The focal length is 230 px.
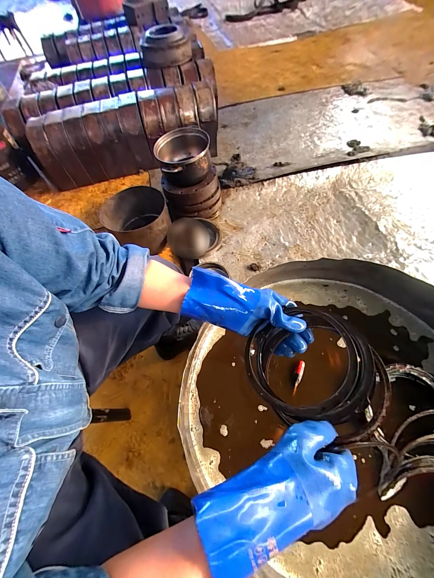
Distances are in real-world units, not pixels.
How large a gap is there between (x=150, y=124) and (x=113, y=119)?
0.602ft

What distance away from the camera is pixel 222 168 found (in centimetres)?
127.9

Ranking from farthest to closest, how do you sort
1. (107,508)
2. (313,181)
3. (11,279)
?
1. (313,181)
2. (107,508)
3. (11,279)

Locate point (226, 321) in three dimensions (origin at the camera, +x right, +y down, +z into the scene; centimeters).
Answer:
(1.4, 5.4, 37.3)

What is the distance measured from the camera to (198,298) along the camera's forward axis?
360mm

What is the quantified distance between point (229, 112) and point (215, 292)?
1.69 metres

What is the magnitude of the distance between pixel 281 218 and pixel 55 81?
174.4cm

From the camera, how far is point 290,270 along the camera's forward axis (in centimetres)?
54.1

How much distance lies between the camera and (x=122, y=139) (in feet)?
3.94

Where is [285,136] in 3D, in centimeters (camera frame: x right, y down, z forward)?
(39.6, -88.9, 140.0)

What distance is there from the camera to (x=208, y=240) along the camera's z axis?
101.6 centimetres

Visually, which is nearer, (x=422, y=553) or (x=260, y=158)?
(x=422, y=553)

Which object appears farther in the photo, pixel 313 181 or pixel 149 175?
pixel 149 175

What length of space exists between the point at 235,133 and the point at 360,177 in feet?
2.55

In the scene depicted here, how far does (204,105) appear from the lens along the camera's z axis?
1175 mm

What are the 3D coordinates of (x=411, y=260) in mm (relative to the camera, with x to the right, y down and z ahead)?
(756, -107, 939)

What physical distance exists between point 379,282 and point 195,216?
2.429 feet

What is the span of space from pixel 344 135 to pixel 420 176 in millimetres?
466

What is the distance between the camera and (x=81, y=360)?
44.7 centimetres

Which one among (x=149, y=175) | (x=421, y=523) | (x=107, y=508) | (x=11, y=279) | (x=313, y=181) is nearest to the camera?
(x=11, y=279)

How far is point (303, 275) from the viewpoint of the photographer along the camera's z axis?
564 mm

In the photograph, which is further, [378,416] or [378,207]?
[378,207]

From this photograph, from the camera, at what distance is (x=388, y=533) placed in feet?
1.18
